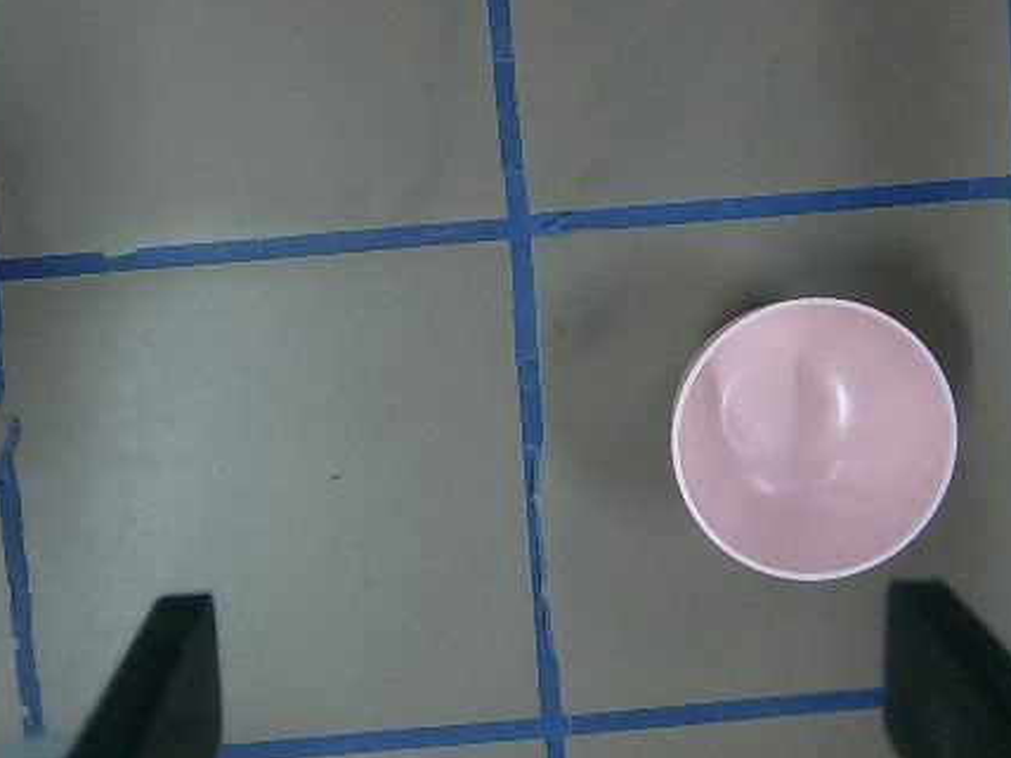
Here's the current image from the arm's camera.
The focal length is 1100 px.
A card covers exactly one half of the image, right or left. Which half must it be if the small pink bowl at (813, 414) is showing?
left
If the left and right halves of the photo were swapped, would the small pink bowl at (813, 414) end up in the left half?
yes
